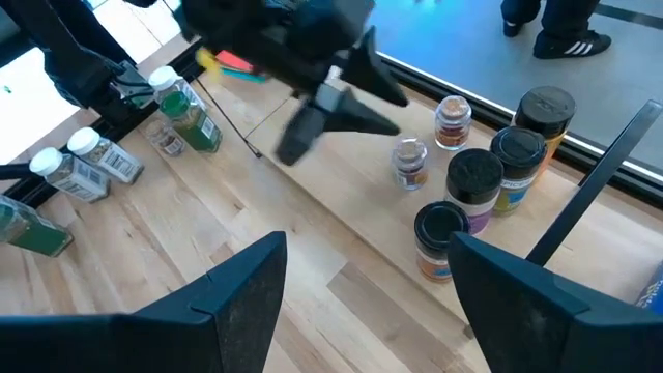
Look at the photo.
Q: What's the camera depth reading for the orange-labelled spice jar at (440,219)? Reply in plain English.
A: About 10.8in from the camera.
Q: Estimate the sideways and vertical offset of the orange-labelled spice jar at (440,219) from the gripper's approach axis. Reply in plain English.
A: Move 2.9in right and 2.5in down.
